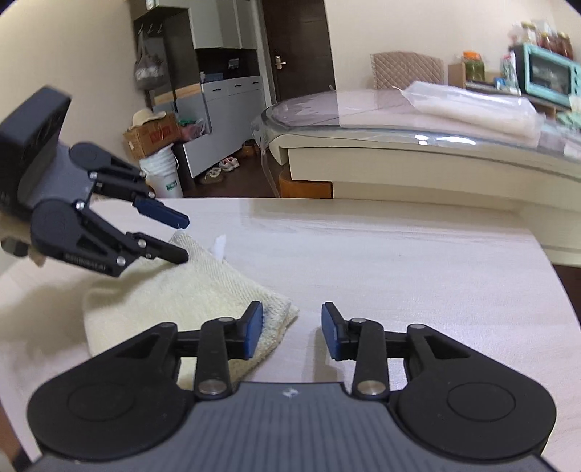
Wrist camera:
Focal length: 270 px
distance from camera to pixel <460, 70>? 36.6 in.
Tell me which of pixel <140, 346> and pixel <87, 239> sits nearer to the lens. Pixel <140, 346>.
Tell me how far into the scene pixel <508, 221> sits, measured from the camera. 9.2 in.
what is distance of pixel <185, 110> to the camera 84.6 in.
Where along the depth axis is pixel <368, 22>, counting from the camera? 45.7 in.
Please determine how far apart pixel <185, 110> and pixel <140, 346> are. 103.2 in.
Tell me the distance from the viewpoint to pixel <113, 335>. 6.2 in.
